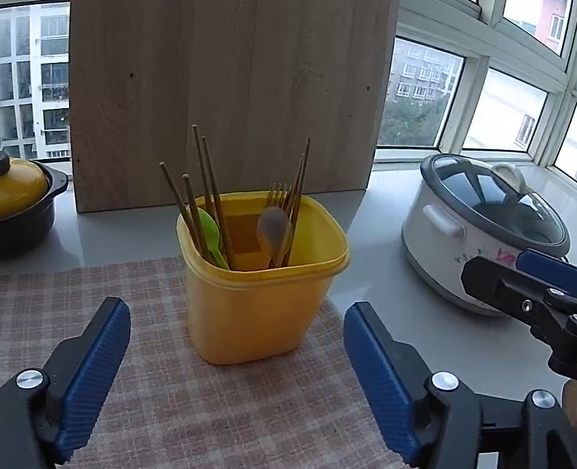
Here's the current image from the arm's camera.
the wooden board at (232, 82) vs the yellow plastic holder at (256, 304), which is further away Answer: the wooden board
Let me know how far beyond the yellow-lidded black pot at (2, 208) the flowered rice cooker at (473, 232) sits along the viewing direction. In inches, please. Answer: ~3.6 inches
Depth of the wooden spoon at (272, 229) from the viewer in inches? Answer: ~14.7 inches
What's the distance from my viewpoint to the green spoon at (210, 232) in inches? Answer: ~12.9 inches
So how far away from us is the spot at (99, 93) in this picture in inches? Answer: ~17.0 inches
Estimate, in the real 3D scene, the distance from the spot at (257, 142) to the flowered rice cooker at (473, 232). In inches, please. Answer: ~14.2 inches
